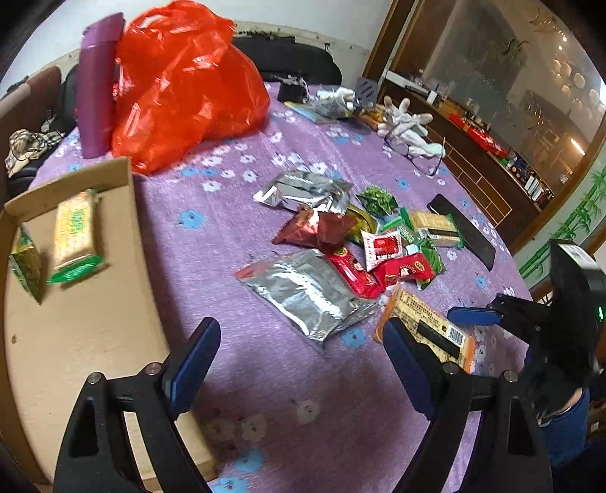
### Quick check: how far is the red plastic bag located at 181,83 from the silver packet located at 306,292 in cm?
26.9 centimeters

### Quick check: how far is the point at 223,442 from the point at 191,131 in cm?
32.1 centimeters

### Quick check: how far is the point at 364,169 from the point at 434,375 in cm?
34.7 centimeters

### Quick check: how far is the point at 398,186 from the point at 404,221 in cm?
9.8 centimeters

### Can you tell how far the red plastic bag located at 181,83 is from the camera in cm?
18.8 centimeters

### What's the distance to the silver packet located at 306,292 from the camera position in cm?
17.5 centimeters

### please estimate depth for the point at 398,186
I need it in cm.
35.5 centimeters

